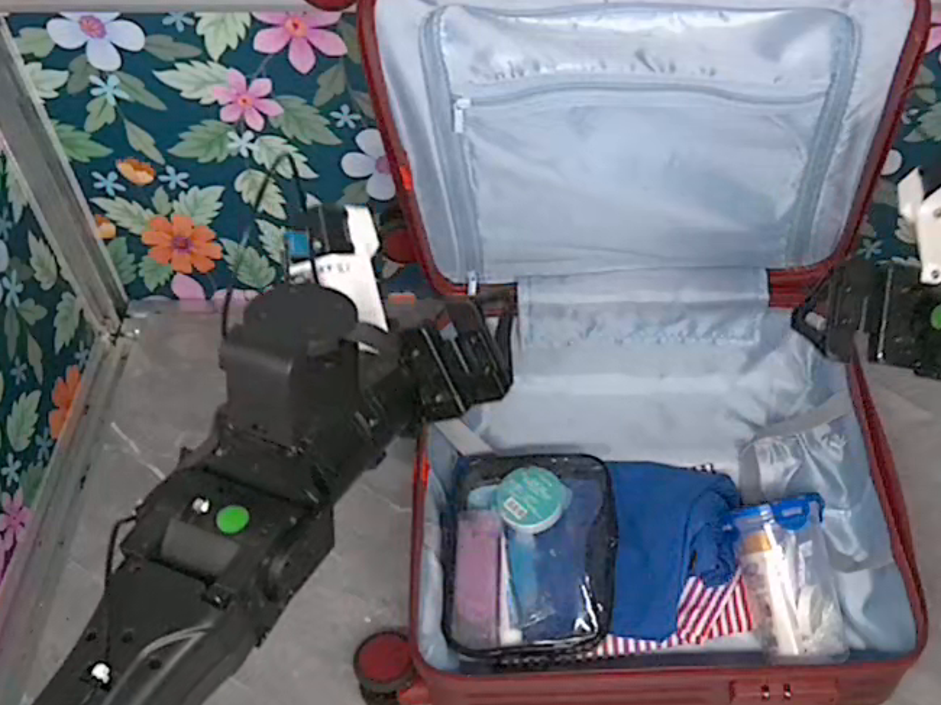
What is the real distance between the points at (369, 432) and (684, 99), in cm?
42.3
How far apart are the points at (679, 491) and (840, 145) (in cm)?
33.1
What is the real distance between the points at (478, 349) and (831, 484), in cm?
50.1
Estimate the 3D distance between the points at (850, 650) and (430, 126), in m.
0.569
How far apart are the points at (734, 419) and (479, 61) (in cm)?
47.3
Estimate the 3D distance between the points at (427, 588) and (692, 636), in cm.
23.2
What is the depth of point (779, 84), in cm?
84.3
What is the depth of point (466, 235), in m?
1.009
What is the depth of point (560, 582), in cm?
93.1
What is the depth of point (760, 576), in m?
0.906
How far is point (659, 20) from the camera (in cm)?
78.0
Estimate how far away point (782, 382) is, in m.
1.133
